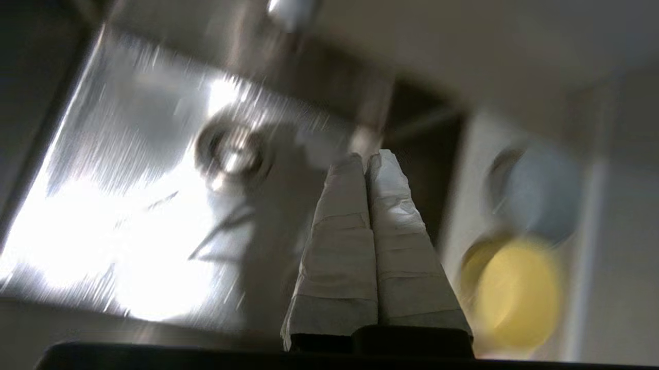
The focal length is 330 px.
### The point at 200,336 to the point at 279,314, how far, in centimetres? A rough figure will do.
Approx. 12 centimetres.

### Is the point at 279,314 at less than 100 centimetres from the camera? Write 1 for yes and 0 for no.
1

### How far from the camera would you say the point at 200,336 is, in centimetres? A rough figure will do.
Approx. 48 centimetres.

